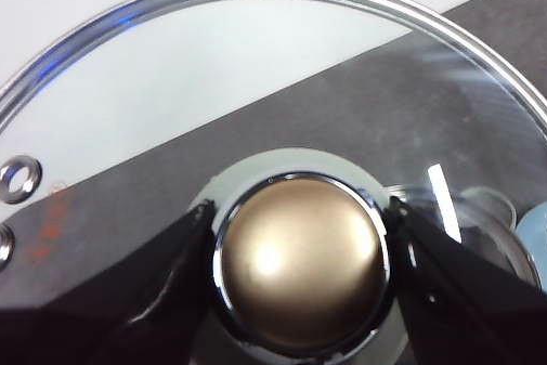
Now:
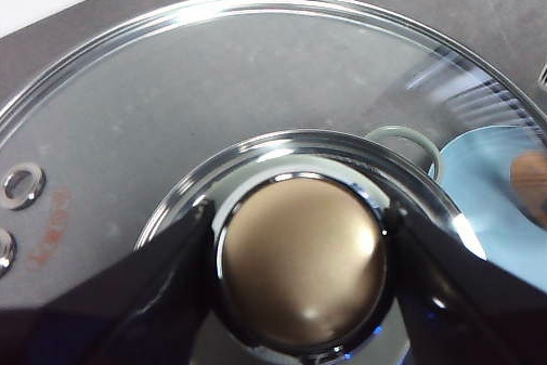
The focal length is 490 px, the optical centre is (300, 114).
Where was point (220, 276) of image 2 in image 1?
moved
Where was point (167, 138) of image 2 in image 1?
hidden
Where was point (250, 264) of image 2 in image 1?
moved
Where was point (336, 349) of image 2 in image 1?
moved
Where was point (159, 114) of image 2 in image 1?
hidden
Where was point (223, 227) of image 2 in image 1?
moved
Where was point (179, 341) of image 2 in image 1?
on the gripper
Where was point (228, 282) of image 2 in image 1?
moved
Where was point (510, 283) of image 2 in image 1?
on the gripper
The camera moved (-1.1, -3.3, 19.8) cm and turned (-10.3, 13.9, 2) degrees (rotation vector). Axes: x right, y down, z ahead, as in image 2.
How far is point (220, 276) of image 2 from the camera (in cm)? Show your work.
Match in image 1: it moved, so can't triangulate
Estimated depth ≈ 10.6 cm
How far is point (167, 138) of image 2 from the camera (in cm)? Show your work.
Match in image 1: hidden, so can't triangulate
Estimated depth ≈ 55.7 cm
